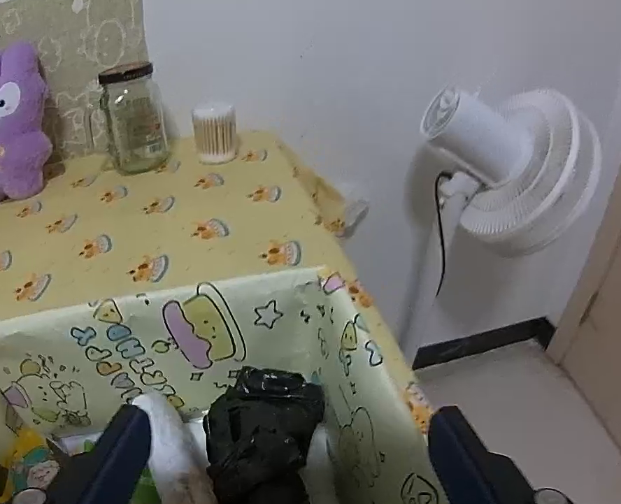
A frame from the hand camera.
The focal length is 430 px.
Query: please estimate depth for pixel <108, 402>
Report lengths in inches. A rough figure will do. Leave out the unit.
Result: 7
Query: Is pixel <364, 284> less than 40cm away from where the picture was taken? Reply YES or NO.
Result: NO
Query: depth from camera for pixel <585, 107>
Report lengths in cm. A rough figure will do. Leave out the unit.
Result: 79
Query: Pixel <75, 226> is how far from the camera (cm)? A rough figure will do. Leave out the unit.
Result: 42
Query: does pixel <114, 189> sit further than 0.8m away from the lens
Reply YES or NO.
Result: NO
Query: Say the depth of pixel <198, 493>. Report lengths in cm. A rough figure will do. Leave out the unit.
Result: 14
